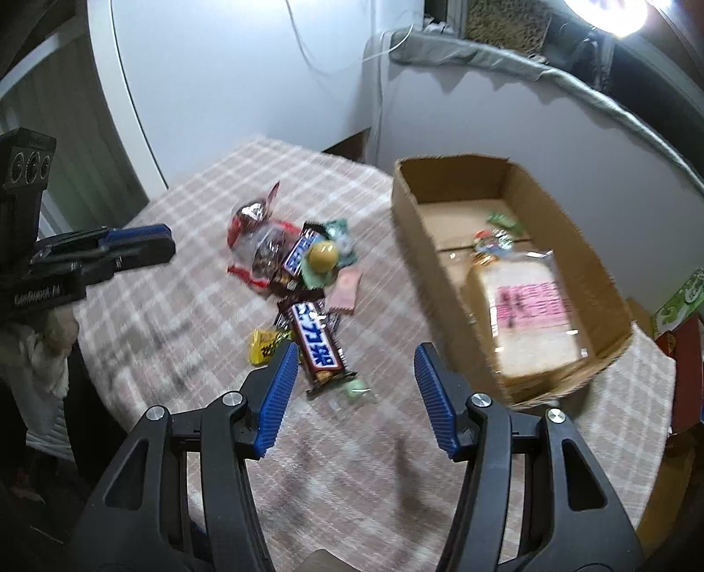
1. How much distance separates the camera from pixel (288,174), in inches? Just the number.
14.4
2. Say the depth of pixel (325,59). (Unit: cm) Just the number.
48.0
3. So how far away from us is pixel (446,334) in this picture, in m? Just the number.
0.205
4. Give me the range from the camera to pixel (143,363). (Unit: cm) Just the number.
19.2
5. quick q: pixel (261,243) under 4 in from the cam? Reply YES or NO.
NO
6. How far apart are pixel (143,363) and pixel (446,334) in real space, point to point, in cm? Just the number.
27.8
